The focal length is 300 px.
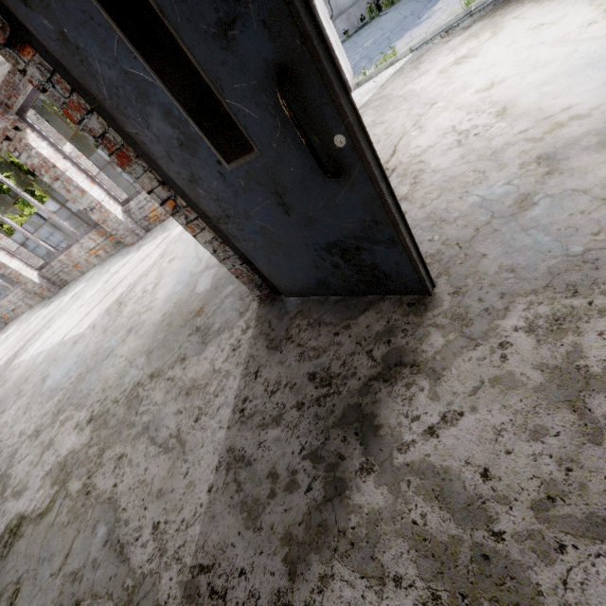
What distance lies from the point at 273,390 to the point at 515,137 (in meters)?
2.40

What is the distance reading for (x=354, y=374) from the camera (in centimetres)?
168

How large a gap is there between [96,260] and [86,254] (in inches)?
10.3

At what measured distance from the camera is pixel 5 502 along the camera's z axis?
3045 mm

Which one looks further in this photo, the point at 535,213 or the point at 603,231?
the point at 535,213

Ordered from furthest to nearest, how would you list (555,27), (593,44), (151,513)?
(555,27) → (593,44) → (151,513)

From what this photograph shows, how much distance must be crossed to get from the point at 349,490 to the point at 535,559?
2.14 ft

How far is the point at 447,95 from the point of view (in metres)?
3.05

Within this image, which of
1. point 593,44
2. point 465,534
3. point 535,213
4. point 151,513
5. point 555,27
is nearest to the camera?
point 465,534

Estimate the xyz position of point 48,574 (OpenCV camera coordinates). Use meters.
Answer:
(-1.74, 1.86, 2.07)

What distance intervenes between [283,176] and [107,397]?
308cm

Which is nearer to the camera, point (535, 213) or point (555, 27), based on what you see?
point (535, 213)

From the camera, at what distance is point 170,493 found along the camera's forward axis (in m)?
1.90

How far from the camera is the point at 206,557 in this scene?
152cm

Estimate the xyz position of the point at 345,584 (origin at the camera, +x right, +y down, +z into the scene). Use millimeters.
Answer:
(160, 1069, 1149)

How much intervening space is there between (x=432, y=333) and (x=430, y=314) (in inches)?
4.8

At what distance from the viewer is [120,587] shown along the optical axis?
1.69m

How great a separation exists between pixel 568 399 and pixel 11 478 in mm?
4920

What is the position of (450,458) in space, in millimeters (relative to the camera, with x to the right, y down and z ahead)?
(586, 619, 1205)

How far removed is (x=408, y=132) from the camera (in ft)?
9.95

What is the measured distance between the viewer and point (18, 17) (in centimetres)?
128

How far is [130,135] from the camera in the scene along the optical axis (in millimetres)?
1659

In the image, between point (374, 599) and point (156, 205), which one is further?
point (156, 205)
